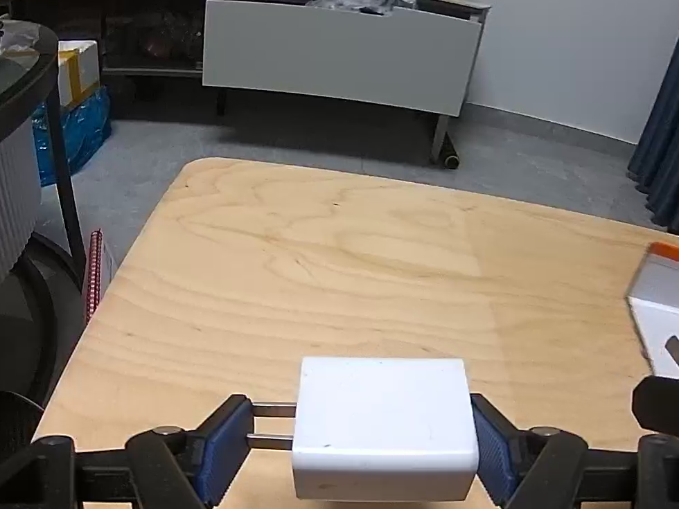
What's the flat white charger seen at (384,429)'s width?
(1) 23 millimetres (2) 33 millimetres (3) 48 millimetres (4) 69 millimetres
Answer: 3
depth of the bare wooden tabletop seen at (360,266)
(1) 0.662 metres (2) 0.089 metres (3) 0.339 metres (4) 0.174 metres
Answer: 3
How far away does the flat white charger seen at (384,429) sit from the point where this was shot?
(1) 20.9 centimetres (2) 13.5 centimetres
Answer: 2
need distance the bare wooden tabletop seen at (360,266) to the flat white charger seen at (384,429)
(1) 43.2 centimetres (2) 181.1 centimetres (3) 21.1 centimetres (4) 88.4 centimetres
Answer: 3
